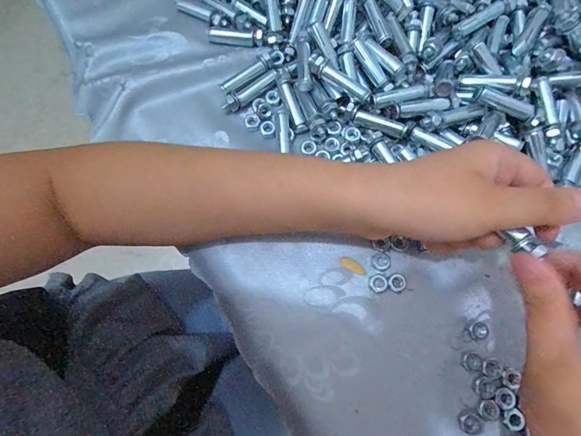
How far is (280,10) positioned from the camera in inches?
11.27

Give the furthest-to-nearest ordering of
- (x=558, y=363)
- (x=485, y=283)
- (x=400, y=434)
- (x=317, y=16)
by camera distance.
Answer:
(x=317, y=16) → (x=485, y=283) → (x=400, y=434) → (x=558, y=363)

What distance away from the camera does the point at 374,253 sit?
25.7 centimetres

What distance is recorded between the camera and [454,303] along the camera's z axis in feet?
0.809

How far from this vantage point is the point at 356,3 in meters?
0.285

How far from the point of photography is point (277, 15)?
11.31 inches

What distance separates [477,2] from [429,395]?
1.031 ft

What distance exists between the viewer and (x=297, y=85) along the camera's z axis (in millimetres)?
280

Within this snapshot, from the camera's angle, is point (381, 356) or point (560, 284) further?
point (381, 356)

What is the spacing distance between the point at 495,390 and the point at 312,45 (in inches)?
11.67

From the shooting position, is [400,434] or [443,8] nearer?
[400,434]

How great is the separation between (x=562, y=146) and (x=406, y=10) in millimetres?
169

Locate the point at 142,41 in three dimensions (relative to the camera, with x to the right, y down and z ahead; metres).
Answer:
(-0.133, -0.159, 0.302)

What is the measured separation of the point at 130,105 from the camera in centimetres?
28.9

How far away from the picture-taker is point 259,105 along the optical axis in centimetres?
28.1

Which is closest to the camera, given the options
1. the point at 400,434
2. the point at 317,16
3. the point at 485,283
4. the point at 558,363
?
the point at 558,363

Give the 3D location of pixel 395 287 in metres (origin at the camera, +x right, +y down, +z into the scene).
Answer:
(0.079, 0.052, 0.250)

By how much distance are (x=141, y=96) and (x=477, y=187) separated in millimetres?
265

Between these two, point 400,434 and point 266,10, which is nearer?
point 400,434

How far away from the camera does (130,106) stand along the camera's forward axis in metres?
0.289

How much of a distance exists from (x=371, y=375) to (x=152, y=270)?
0.400 meters

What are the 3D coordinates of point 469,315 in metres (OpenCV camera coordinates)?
(0.130, 0.071, 0.244)

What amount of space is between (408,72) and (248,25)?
0.478 feet
